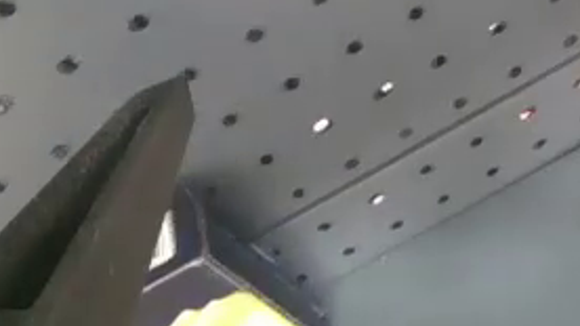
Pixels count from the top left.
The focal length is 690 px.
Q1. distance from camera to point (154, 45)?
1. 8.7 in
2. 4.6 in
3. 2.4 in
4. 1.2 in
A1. 1.

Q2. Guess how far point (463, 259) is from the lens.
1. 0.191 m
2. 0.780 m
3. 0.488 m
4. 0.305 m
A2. 4.

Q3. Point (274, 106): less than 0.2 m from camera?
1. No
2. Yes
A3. 1.

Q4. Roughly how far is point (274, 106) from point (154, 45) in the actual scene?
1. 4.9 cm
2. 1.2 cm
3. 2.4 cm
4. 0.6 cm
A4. 1.

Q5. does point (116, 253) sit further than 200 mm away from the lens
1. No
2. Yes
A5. 1.

